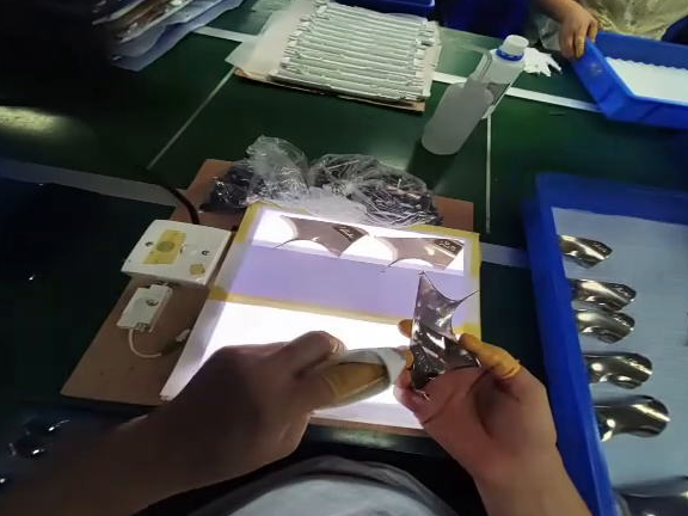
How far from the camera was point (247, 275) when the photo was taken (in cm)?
42.8

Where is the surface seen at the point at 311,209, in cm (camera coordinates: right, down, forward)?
(-3.8, -7.9, 45.7)

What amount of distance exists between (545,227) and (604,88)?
589 mm

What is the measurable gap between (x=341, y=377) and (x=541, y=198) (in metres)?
0.426

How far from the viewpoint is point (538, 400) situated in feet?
0.897

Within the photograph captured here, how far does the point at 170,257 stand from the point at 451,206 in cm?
37.2

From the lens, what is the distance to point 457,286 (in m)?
0.440

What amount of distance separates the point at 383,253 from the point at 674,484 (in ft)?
1.414

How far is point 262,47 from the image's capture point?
724mm

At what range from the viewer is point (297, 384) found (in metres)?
0.230

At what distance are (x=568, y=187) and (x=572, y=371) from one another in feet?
1.038

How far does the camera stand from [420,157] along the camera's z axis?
671 mm

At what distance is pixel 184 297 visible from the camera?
1.442 feet

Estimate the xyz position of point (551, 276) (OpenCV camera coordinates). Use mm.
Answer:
(244, 29, 438)

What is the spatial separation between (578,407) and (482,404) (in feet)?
0.478

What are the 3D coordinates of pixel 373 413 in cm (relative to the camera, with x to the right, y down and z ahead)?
(2.8, 18.7, 36.2)

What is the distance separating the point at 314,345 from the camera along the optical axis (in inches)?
9.98

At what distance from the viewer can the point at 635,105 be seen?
2.269 ft
